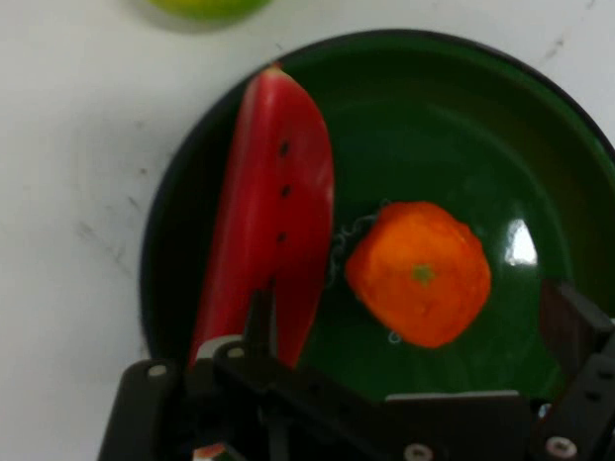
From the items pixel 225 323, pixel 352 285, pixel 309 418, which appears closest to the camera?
pixel 309 418

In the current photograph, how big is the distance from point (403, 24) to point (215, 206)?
0.123 m

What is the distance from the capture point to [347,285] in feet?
0.943

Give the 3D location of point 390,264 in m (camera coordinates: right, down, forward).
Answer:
(0.034, 0.014, 0.241)

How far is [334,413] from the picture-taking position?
0.347 ft

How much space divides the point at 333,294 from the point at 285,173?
8.2 cm

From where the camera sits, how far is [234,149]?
239mm

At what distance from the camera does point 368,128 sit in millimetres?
279

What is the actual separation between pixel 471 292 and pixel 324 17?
0.474ft

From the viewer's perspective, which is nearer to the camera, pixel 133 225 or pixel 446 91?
pixel 446 91

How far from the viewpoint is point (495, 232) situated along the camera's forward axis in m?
0.277

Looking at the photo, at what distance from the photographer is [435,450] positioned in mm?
91

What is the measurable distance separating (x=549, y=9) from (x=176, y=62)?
174mm

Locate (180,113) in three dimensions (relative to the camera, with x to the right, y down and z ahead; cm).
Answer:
(-6.2, -5.8, 29.4)

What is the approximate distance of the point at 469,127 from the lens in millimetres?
272

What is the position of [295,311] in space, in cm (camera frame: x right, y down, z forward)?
(-0.5, 3.5, 26.2)

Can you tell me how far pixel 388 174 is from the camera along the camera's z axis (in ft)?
0.922

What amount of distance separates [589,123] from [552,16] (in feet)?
0.189

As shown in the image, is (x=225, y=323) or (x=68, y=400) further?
(x=68, y=400)

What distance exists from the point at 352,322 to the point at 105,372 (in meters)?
0.127

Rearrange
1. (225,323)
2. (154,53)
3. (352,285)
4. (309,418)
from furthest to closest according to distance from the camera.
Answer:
(154,53) → (352,285) → (225,323) → (309,418)

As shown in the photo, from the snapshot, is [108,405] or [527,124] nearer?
[527,124]

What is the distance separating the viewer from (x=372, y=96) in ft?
0.897
